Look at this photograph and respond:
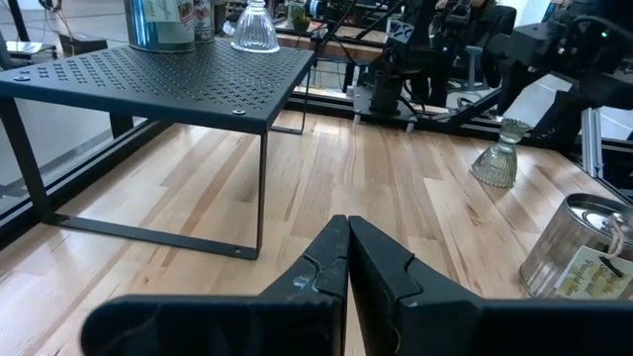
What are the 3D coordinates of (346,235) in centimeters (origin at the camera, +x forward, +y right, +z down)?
(8.8, 0.8, 1.5)

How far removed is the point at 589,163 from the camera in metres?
0.577

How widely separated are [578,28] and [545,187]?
0.809ft

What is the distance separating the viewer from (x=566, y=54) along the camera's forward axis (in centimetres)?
36.6

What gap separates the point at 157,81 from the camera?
280mm

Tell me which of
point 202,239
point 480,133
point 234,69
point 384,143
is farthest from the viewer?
point 480,133

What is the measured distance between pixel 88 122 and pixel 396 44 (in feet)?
8.656

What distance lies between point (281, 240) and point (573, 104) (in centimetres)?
39.6

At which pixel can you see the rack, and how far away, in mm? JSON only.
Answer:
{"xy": [168, 73], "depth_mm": 304}

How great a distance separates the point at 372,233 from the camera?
88 mm

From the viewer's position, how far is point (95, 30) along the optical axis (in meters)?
3.669

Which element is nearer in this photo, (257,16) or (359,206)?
(359,206)

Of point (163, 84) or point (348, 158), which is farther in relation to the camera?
point (348, 158)

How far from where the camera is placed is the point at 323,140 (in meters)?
0.554

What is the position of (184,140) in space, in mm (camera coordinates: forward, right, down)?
(489, -205, -61)

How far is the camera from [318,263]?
7.1 centimetres

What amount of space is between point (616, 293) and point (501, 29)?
3269 mm

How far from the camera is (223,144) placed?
19.51 inches
